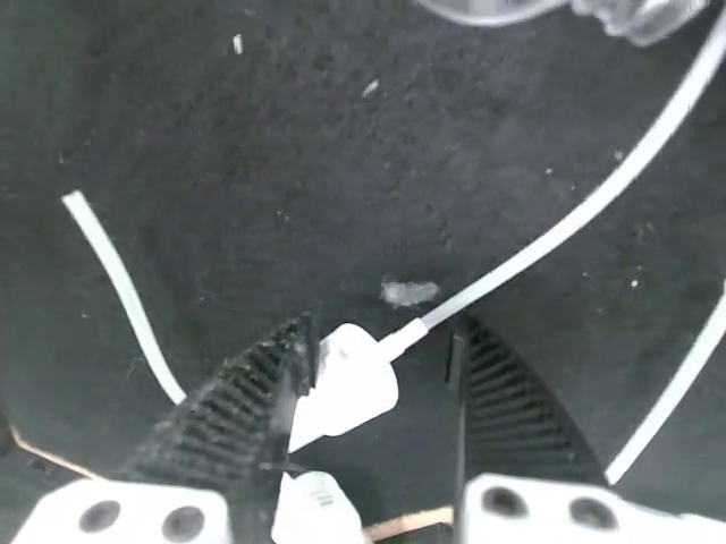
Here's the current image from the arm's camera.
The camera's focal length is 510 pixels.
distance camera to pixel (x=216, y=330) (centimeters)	13.6
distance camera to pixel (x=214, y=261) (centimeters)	12.7
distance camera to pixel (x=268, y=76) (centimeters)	10.7
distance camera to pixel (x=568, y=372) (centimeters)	13.5
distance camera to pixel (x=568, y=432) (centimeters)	9.2
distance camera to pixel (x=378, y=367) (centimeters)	12.1
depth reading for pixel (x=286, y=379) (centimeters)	11.1
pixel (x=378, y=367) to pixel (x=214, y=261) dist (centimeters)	4.8
